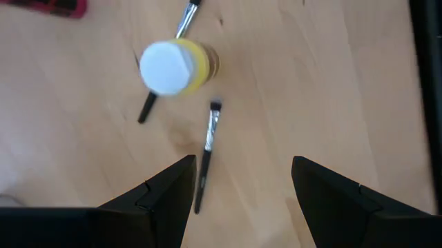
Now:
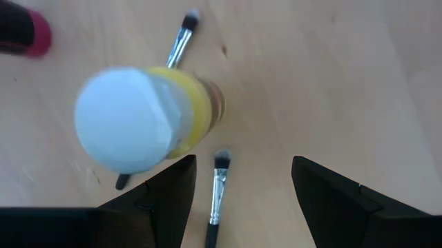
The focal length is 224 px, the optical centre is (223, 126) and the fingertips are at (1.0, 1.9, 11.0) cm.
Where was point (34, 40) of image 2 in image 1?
[76, 6]
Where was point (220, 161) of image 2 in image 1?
[214, 105]
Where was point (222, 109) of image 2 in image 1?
[217, 67]
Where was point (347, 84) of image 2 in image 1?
[311, 54]
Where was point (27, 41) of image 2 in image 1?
[71, 7]
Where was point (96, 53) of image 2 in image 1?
[123, 19]
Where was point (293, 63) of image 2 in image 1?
[272, 35]
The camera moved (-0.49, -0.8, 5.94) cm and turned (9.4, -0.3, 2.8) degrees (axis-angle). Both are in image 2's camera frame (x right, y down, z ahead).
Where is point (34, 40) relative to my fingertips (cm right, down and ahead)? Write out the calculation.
Same point in image 1: (76, 6)
Lens distortion: small
With the camera's turn undone = (76, 6) rotated by (-9.4, 0.3, -2.8) degrees = (83, 57)
Shift in x = 83 - 34 = 49 px
Pixels from centre = 83 - 223 = -140 px
Depth = (focal length · move right - pixels from centre · move ahead) / shift = (224 · (-0.49) - (-140) · 5.94) / 49 = (-109.76 - (-831.6)) / 49 = 721.84 / 49 = 14.7 cm
Right of the camera = (x - centre x) · depth / focal length = (34 - 223) · 14.7 / 224 = -12.4 cm
Down from the camera = (y - centre y) · depth / focal length = (40 - 126) · 14.7 / 224 = -5.6 cm
Offset = (right, down, depth) - fingertips = (-12.4, -5.6, 14.7) - (1.0, 1.9, 11.0) = (-13.4, -7.5, 3.7) cm
Between the fingers? no
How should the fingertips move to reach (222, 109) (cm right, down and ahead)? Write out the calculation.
Same point in image 1: (217, 67)
Lens distortion: small
With the camera's turn undone = (217, 67) rotated by (-9.4, 0.3, -2.8) degrees = (216, 105)
Shift in x = 216 - 222 = -6 px, too small to triangulate
Depth by eye ≈ 13.9 cm
Right of the camera = (x - centre x) · depth / focal length = (222 - 223) · 13.9 / 224 = -0.1 cm
Down from the camera = (y - centre y) · depth / focal length = (109 - 126) · 13.9 / 224 = -1.1 cm
Offset = (right, down, depth) - fingertips = (-0.1, -1.1, 13.9) - (1.0, 1.9, 11.0) = (-1.1, -3.0, 2.9) cm
Between the fingers? no
